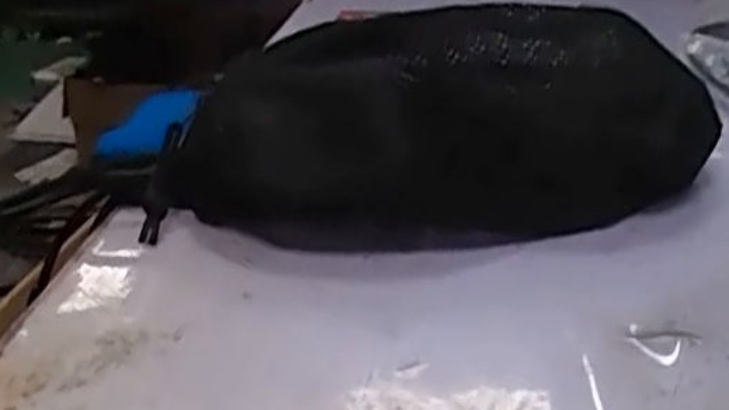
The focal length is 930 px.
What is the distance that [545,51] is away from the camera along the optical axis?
519 millimetres

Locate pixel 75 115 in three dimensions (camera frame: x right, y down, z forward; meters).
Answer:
(-0.718, -0.221, 2.315)

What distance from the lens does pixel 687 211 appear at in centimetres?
42.9

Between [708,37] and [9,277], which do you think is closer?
[708,37]

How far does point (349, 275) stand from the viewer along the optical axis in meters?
0.394

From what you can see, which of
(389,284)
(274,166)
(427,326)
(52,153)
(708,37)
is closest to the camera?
(427,326)

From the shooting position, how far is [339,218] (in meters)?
0.424

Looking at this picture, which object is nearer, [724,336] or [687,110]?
[724,336]

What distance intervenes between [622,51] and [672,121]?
78 mm

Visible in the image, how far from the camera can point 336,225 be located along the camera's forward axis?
427 millimetres

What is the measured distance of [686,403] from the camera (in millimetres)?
298

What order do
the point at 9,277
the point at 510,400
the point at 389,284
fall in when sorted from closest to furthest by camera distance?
the point at 510,400
the point at 389,284
the point at 9,277

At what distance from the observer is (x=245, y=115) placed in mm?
444

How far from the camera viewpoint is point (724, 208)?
1.481 feet

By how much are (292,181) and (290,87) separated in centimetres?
4.4

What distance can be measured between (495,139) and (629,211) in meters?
0.071

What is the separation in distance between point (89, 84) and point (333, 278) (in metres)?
1.975

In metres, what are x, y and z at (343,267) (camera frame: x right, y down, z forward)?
(-0.009, 0.027, 0.398)

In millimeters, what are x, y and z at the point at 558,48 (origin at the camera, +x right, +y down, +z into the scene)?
(108, -87, 515)

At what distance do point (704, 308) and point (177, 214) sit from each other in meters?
0.236

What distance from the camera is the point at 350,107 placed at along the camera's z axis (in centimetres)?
39.5

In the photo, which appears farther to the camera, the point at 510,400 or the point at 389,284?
the point at 389,284

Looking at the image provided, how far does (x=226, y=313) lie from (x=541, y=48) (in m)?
0.252
